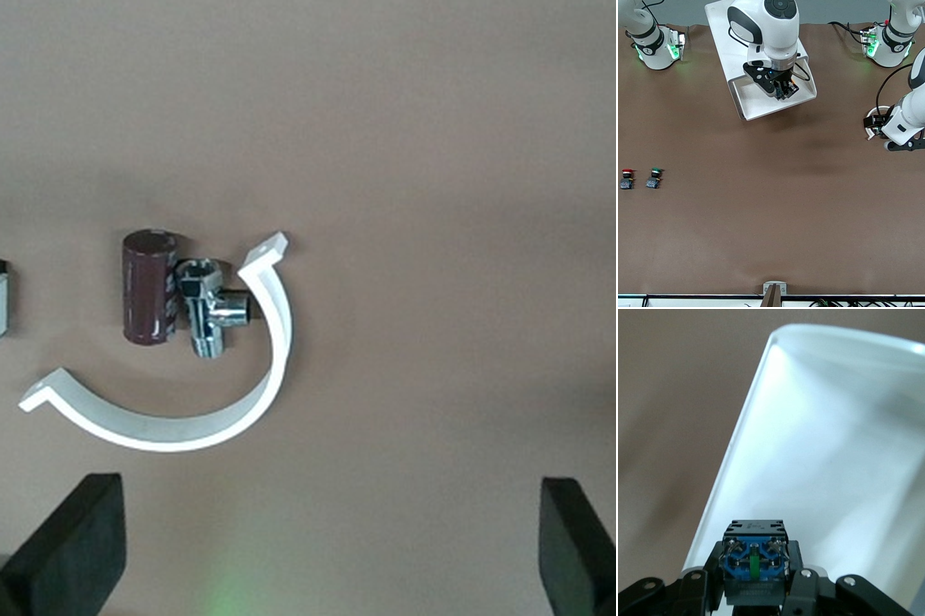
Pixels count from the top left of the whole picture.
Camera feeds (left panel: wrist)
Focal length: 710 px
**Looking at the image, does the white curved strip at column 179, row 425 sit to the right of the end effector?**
no

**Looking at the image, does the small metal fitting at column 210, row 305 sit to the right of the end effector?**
no

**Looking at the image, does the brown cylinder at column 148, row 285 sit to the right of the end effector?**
no

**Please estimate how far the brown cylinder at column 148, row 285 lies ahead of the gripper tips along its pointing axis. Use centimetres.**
22.9

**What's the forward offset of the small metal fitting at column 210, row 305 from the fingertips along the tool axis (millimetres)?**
241

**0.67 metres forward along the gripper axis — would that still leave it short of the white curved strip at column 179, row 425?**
no

